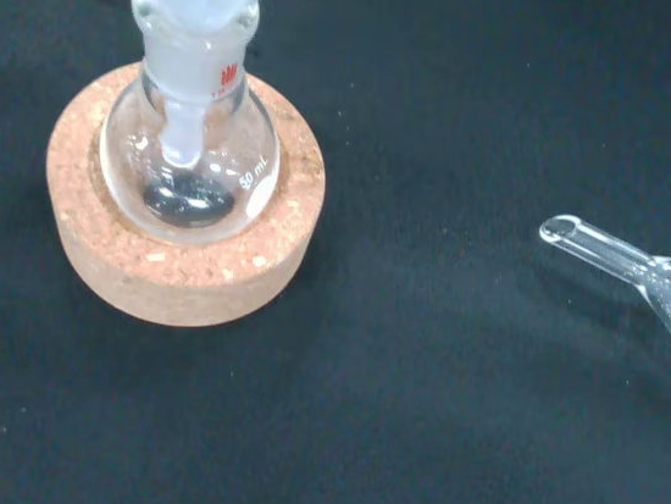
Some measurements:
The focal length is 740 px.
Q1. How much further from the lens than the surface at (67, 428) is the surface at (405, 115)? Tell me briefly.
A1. My estimate is 7.8 centimetres.

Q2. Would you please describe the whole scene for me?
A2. A clear round-bottom glass flask marked "50 mL" sits in a round cork ring on the left, with a frosted glass piece fitted into its neck. On the right, part of another clear glass item with a tube-like end reaches in from the edge of the picture. Both are on a dark, mostly plain surface with a few pale specks.

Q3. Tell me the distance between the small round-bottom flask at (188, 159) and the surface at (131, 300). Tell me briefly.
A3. Around 4.5 centimetres, point to point.

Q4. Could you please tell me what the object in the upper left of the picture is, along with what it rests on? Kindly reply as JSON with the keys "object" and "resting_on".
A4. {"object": "round-bottom glass flask", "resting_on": "round cork ring"}

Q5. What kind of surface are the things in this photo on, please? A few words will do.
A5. A plain, dark, nearly black surface.

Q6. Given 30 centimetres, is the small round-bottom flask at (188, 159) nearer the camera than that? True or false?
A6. True.

